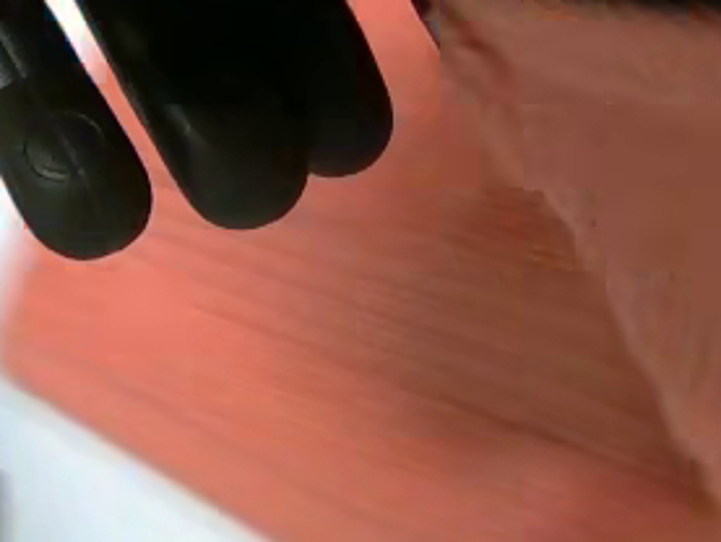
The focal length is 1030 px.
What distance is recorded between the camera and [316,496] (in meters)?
0.235

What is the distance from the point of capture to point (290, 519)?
0.238m

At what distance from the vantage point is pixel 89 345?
0.306 metres

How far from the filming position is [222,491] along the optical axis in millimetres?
254

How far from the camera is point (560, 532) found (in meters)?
0.194

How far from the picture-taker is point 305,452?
0.787 feet

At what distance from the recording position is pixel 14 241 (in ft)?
1.160

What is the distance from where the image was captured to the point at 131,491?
277mm

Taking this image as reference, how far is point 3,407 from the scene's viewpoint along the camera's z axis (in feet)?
1.084
